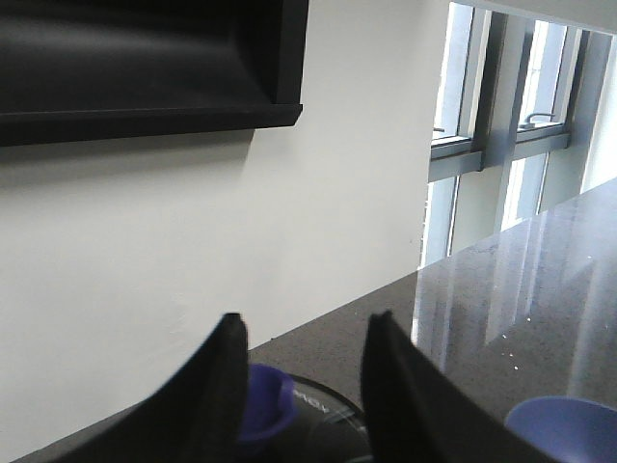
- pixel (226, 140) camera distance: 51.6 centimeters
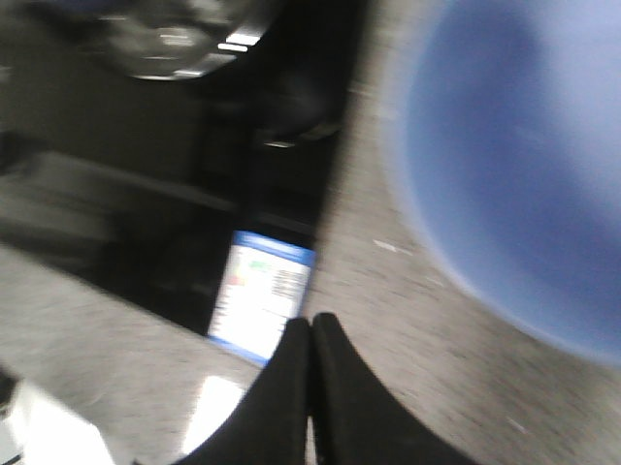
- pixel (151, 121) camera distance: 33.5 centimeters
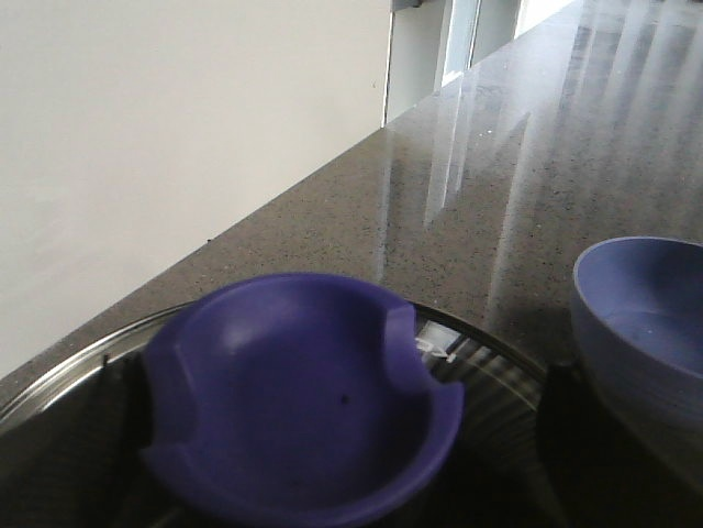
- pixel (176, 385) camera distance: 10.1 centimeters
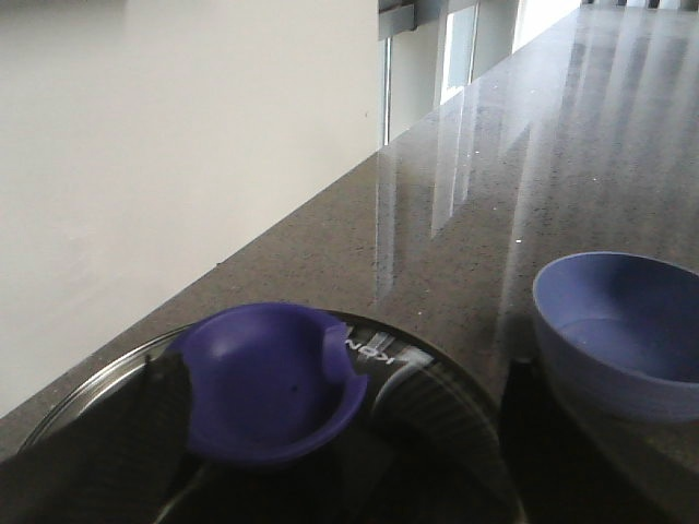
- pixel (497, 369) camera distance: 41.6 centimeters
